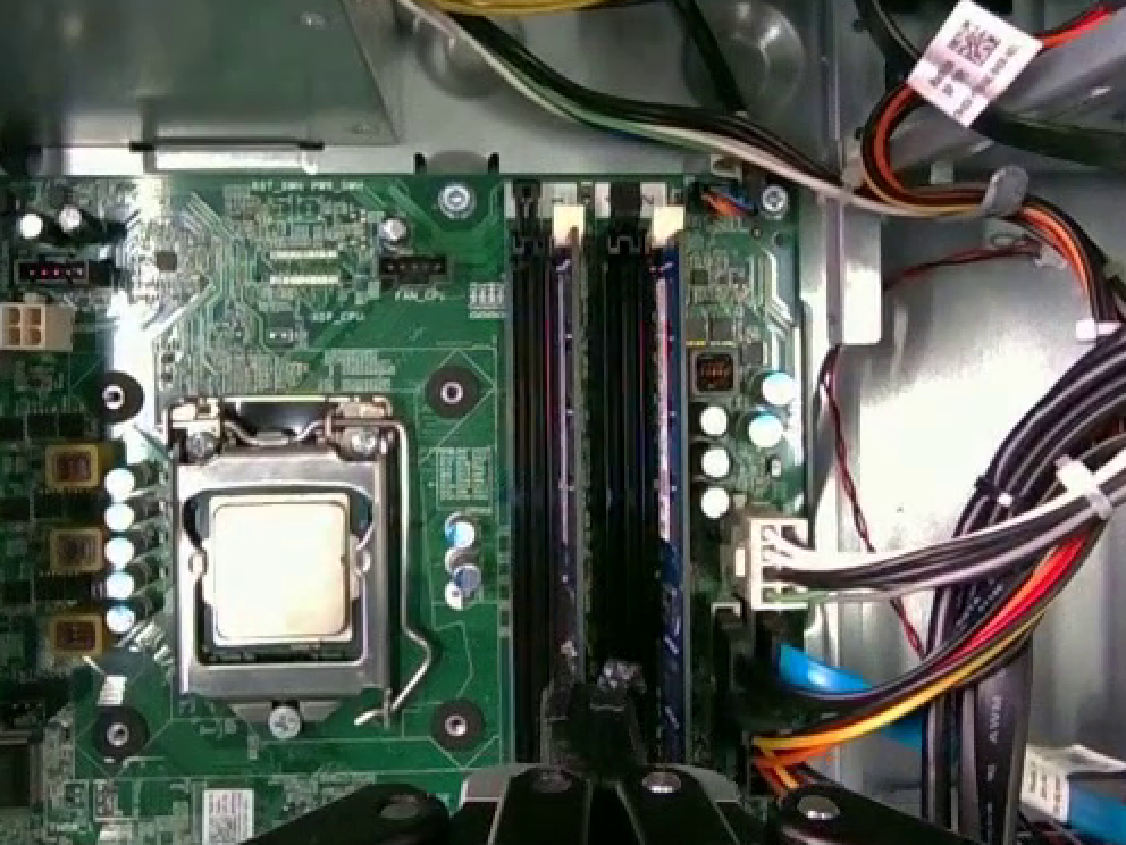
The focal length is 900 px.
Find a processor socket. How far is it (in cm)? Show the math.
Position in the image: (275, 573)
Edges: (275, 493), (284, 641)
Apparent size = sqrt((284 - 275)^2 + (641 - 493)^2) = 148 px
Physical size: about 3.2 cm
Distance = focal length * physical size / apparent size = 900 * 3.2 / 148 = 19.5 cm
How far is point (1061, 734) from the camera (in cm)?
22.9
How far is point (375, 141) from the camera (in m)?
0.21
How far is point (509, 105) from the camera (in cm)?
21.4
